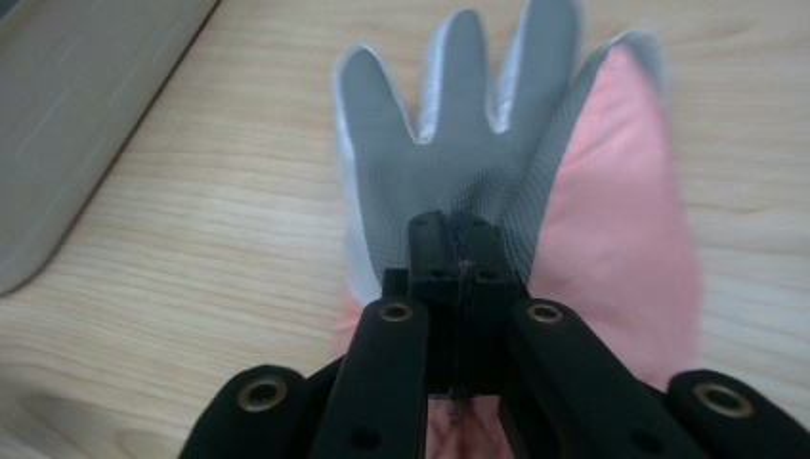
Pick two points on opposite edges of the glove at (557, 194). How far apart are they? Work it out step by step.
True size ≈ 11.5 cm
Opposite edges: (348, 198), (676, 192)
Apparent size = √((676 - 348)² + (198 - 192)²) = 328 px
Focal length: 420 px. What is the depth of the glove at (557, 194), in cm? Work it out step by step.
Distance from the camera = focal length · true size / apparent size = 420 · 11.5 / 328 = 14.7 cm
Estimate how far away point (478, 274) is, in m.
0.080
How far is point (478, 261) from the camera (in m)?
0.085
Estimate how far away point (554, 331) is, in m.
0.068
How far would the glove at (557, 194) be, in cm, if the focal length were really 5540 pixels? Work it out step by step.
Distance from the camera = focal length · true size / apparent size = 5540 · 11.5 / 328 = 194.2 cm
